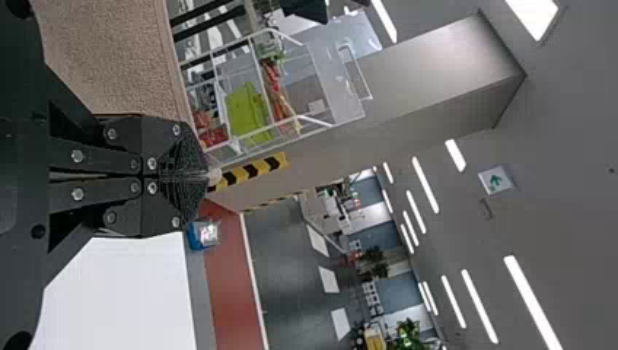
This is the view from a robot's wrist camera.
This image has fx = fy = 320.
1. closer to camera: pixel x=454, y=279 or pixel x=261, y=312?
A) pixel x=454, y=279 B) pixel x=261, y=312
B
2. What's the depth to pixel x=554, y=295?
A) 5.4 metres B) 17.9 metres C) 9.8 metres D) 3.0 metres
D
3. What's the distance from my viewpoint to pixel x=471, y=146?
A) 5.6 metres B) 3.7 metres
B
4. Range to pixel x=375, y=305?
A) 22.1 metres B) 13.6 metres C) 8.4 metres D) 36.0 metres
B
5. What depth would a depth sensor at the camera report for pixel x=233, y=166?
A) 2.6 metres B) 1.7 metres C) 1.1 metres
A
